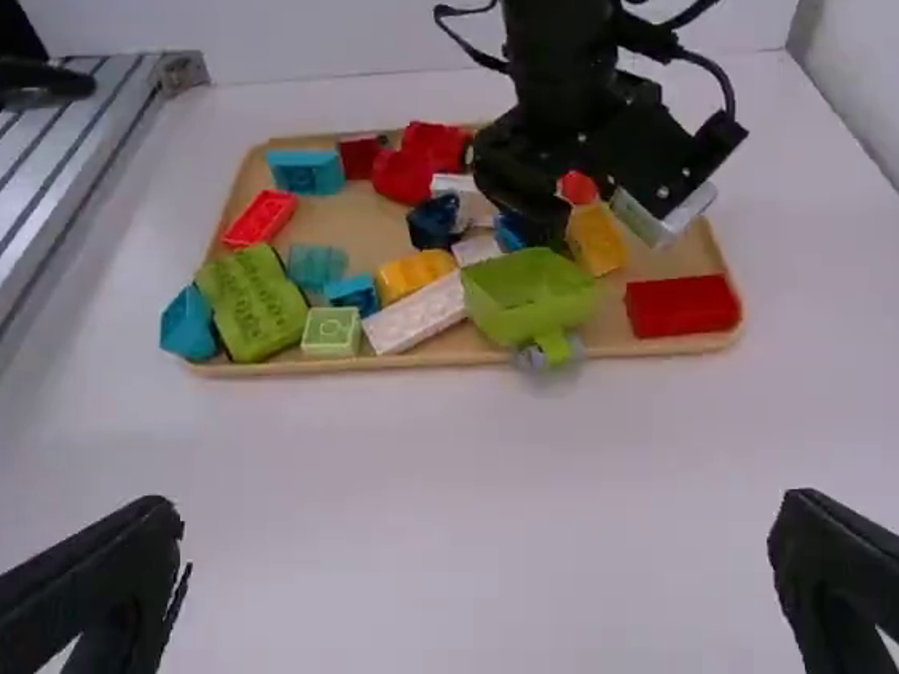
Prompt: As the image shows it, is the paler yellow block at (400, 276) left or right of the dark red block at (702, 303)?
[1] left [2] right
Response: [1] left

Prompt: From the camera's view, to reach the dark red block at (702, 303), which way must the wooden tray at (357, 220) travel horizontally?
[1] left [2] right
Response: [2] right

